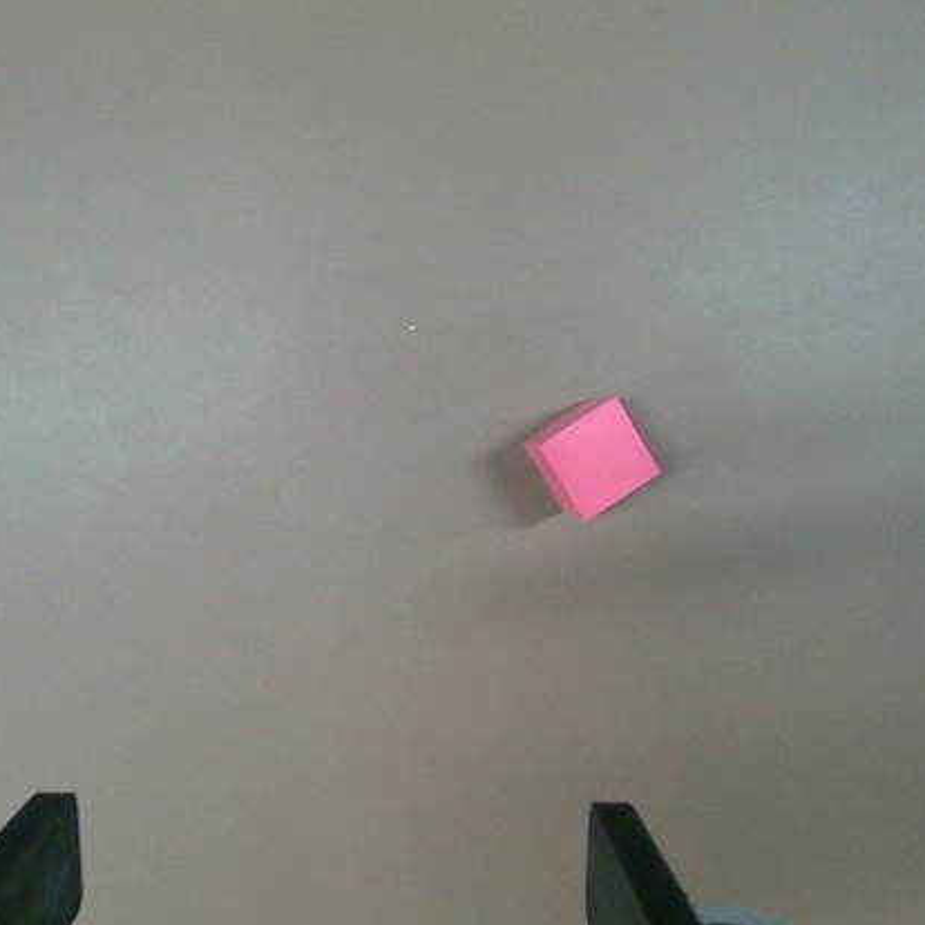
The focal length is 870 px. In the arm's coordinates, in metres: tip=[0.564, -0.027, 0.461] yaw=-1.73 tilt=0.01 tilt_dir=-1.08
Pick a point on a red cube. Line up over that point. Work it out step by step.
Red cube: pixel (593, 459)
Spot straight below the gripper: (371, 556)
Gap right in the picture ≈ 0.147 m
Gap up in the picture ≈ 0.068 m
Picture right, in the arm's axes = (cos(yaw), sin(yaw)) = (cos(-1.73), sin(-1.73)) = (-0.159, -0.987)
Picture up, in the arm's axes = (-sin(yaw), cos(yaw)) = (0.987, -0.159)
Move = gap right × picture right + gap up × picture up = 0.147 × (-0.159, -0.987) + 0.068 × (0.987, -0.159) = (0.044, -0.156) m
New position = tip + move = (0.564, -0.027) + (0.044, -0.156) = (0.608, -0.183) m
Length of the move = √(0.044² + (-0.156)²) = 0.162 m
Lined up before the move (within 0.02 m)? 0.162 ≥ 0.02, so no
